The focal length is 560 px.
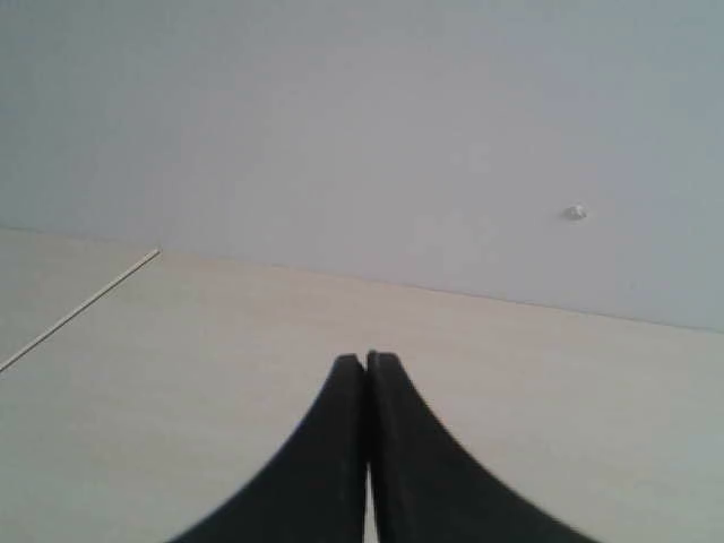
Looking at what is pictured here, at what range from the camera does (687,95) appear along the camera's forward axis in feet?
1.842

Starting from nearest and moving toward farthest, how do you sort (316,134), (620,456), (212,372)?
1. (620,456)
2. (212,372)
3. (316,134)

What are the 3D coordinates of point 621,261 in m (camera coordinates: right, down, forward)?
(0.305, 0.018, 0.654)

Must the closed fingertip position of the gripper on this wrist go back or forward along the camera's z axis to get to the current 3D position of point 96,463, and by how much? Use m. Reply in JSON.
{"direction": "forward", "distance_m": 0.286}

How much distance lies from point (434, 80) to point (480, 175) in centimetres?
11.9

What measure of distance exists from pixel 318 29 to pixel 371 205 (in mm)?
204

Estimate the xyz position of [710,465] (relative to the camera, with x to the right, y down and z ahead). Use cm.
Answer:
(28.5, 17.8, 45.6)

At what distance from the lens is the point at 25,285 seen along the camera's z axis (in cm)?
64.2

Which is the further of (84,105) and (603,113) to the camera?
(84,105)

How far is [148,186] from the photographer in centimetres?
70.8

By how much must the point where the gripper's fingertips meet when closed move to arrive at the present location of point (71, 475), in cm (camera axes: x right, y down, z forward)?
(-20.3, 12.9, 27.4)

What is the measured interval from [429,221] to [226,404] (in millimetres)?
321

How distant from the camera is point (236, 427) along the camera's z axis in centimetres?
45.3

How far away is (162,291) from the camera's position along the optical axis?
25.90 inches

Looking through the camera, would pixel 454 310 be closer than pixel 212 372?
No

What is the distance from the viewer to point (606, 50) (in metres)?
0.553

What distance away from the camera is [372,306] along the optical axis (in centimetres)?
66.7

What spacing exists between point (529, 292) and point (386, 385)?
628 millimetres

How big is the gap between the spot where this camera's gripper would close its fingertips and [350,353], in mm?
454

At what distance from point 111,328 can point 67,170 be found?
25.9 cm

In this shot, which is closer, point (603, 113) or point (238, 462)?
point (238, 462)

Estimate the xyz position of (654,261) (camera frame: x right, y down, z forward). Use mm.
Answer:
(339, 18, 647)

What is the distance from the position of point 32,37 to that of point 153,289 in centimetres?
31.6

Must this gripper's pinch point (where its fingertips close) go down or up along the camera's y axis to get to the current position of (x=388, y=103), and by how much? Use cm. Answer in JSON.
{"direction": "up", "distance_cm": 18.8}

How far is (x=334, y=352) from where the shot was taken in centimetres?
56.6

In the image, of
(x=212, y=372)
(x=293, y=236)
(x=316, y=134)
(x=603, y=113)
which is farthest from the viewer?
(x=293, y=236)

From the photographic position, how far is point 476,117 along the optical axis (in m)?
0.603
